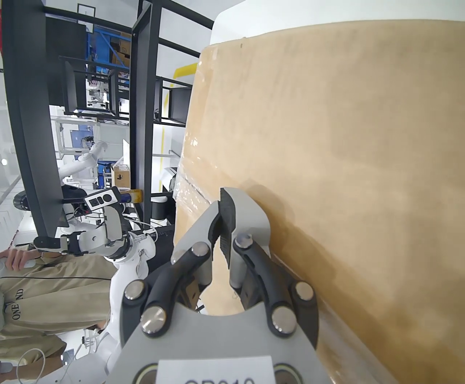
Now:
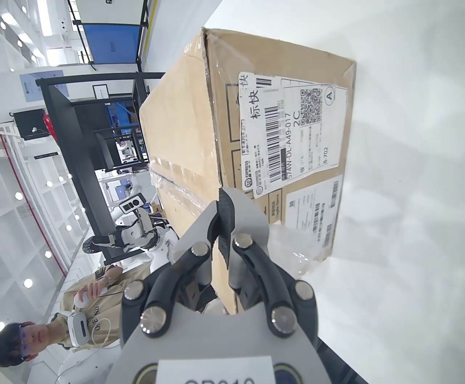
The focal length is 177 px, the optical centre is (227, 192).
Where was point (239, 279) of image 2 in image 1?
on the gripper
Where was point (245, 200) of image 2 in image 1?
moved
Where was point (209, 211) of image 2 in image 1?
moved
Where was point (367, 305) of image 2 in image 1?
out of view
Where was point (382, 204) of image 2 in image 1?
out of view
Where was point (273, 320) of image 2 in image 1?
on the gripper
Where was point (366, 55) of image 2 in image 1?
out of view
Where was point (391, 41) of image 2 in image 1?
out of view
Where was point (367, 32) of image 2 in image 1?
out of view
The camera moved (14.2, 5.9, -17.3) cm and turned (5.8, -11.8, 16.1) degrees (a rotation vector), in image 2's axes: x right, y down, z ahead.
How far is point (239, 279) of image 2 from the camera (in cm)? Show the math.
In image 1: it moves with the camera, so can't triangulate
Depth by eye ≈ 8.7 cm
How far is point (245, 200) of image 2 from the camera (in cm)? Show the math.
In image 1: it moved, so can't triangulate
Depth by eye ≈ 10.1 cm
